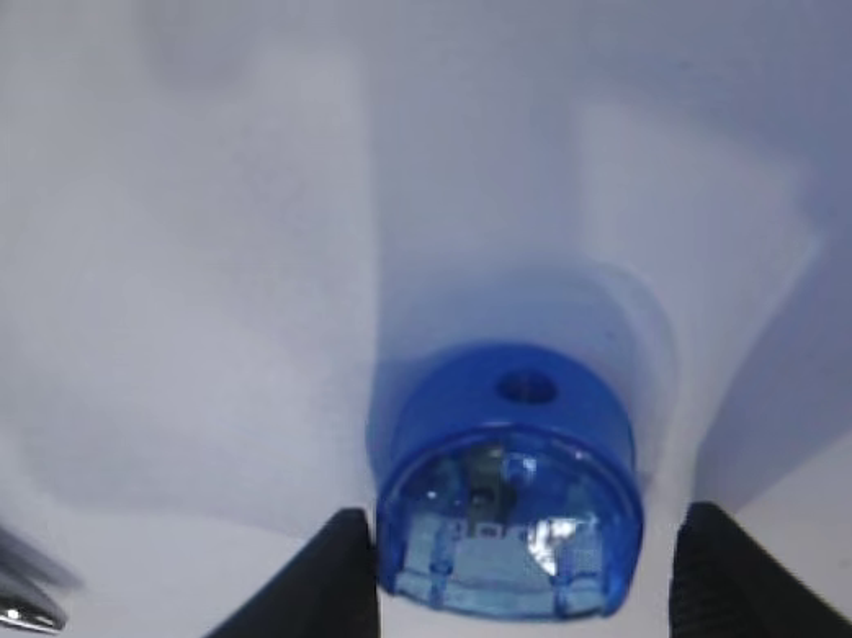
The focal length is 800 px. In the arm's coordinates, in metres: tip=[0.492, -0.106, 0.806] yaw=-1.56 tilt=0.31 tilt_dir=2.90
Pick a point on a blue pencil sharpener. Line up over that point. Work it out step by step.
Blue pencil sharpener: at (511, 511)
Where the gripper would land: (518, 530)
Offset right in the image ≈ -0.001 m
Offset up in the image ≈ 0.016 m
Image right, in the arm's axes = (cos(yaw), sin(yaw)) = (cos(-1.56), sin(-1.56)) = (0.011, -1.000)
Image up, in the arm's axes = (-sin(yaw), cos(yaw)) = (1.000, 0.011)
Move = offset right × image right + offset up × image up = -0.001 × (0.011, -1.000) + 0.016 × (1.000, 0.011) = (0.016, 0.001) m
Target = tip + move = (0.492, -0.106) + (0.016, 0.001) = (0.508, -0.105) m
Distance to move = √(0.016² + 0.001²) = 0.016 m
Lined up already (within 0.02 m)? 0.016 < 0.02, so yes
